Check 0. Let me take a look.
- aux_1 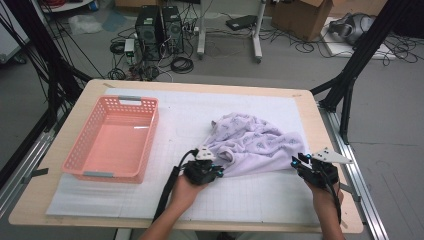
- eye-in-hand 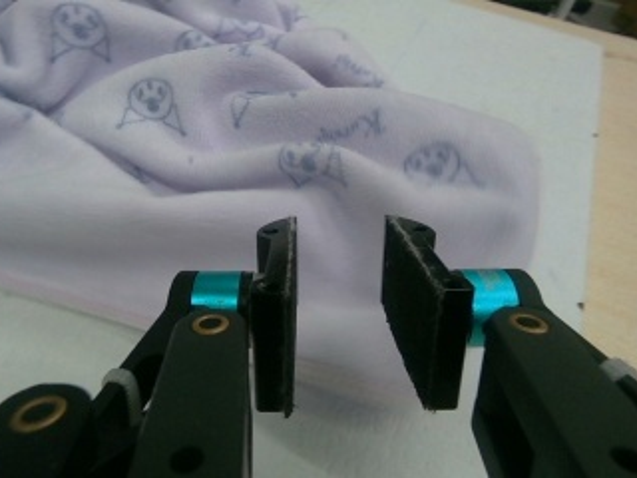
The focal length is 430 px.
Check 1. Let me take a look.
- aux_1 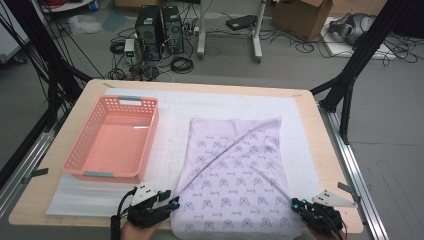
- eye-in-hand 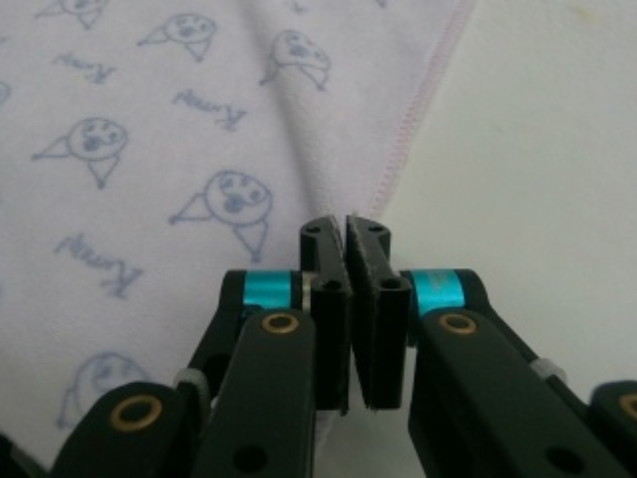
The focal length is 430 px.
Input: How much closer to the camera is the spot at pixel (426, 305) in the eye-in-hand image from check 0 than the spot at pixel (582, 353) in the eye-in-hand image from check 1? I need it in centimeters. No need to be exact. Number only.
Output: 3
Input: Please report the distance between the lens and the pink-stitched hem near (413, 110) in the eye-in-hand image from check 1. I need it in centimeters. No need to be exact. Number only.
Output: 14
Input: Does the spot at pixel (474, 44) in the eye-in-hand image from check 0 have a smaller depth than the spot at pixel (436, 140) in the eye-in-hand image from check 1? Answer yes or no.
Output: No.
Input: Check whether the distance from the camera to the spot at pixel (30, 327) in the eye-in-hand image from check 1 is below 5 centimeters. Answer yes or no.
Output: No.
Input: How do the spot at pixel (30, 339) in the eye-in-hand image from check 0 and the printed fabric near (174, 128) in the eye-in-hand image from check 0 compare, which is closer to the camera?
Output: spot at pixel (30, 339) in the eye-in-hand image from check 0
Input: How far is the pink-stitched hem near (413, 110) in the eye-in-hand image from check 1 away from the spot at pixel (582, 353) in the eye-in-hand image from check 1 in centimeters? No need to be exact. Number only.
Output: 9
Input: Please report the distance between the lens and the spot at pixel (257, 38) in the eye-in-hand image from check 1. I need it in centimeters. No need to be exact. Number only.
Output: 16
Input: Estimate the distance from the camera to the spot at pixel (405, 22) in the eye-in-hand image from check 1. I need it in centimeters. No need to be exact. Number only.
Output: 17
